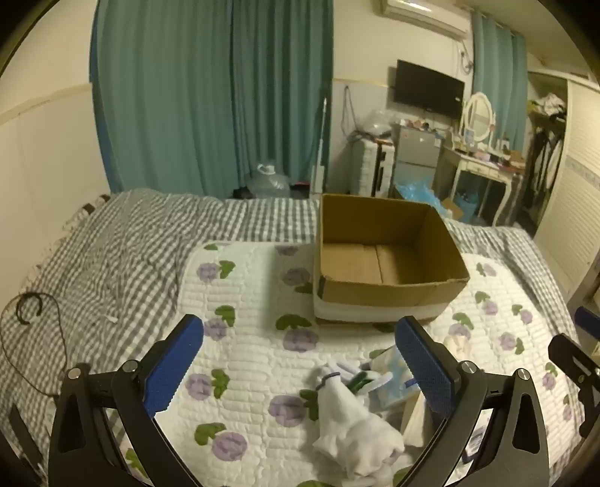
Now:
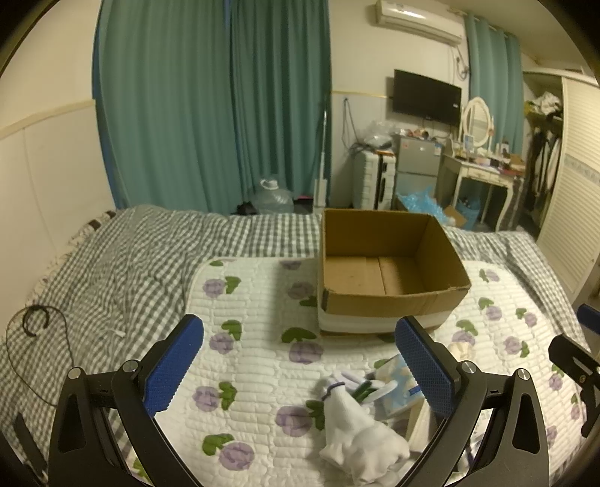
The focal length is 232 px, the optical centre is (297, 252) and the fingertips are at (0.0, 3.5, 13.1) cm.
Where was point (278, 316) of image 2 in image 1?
[273, 302]
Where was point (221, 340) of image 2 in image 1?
[214, 326]
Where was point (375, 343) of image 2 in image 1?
[372, 333]
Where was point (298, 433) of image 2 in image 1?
[292, 423]
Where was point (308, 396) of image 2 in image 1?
[303, 386]
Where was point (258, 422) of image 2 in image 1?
[251, 412]
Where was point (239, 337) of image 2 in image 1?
[232, 323]
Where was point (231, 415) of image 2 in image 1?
[224, 404]
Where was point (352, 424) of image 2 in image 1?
[347, 416]
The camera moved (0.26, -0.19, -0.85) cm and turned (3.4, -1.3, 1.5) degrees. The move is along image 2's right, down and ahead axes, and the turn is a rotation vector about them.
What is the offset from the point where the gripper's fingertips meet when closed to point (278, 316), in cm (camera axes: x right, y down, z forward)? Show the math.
In image 1: (273, 302)
Lens distortion: small
Without the rotation = (273, 302) rotated by (-3.4, 1.3, -1.5) degrees = (280, 317)
Shift in x = 280 - 278 = 2 px, too small to triangulate
Depth ≈ 36.8 cm
Right of the camera ≈ -3.2 cm
Down from the camera ≈ 10.5 cm
From the fingertips = (right, down, depth) - fingertips = (-3.2, 10.5, 36.8) - (0.0, 3.5, 13.1) = (-3.2, 7.0, 23.7) cm
Is that point where the fingertips would close? no
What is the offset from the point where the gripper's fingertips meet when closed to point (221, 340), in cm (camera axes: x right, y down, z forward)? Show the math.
In image 1: (214, 326)
Lens distortion: small
Without the rotation = (214, 326) rotated by (-3.4, 1.3, -1.5) degrees = (220, 343)
Shift in y = 343 - 340 = 3 px, too small to triangulate
Depth ≈ 34.3 cm
Right of the camera ≈ -12.4 cm
Down from the camera ≈ 14.4 cm
From the fingertips = (right, down, depth) - fingertips = (-12.4, 14.4, 34.3) - (0.0, 3.5, 13.1) = (-12.4, 10.9, 21.2) cm
Is that point where the fingertips would close? no
